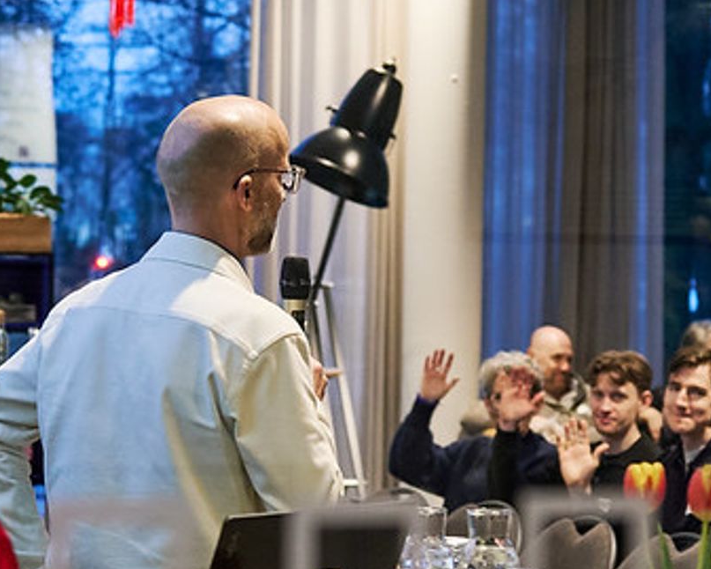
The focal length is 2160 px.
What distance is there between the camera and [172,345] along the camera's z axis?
318 centimetres

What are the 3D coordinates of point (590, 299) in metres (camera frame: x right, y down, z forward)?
(0.45, 0.03, 4.12)

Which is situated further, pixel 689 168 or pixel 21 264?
pixel 689 168

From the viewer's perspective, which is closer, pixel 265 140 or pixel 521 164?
pixel 265 140

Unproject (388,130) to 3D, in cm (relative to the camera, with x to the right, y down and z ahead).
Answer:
(5, -25, 359)

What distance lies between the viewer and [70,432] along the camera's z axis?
320cm

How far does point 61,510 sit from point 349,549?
44cm

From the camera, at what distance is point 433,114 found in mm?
3702

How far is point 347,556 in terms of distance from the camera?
130 inches

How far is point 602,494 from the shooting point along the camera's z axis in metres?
4.30

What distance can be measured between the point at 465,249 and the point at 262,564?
103 cm

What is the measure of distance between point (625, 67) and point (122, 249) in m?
1.34

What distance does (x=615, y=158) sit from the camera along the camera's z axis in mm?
4197

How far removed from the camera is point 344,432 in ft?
11.6

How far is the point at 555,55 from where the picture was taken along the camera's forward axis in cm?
409

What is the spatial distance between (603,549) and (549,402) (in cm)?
35

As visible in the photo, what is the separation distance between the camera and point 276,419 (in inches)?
125

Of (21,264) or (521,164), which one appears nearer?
(21,264)

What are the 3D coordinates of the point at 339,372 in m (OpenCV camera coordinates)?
(-0.03, 0.14, 3.51)

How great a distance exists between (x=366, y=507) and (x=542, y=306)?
26.6 inches

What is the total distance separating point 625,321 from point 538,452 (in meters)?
0.30
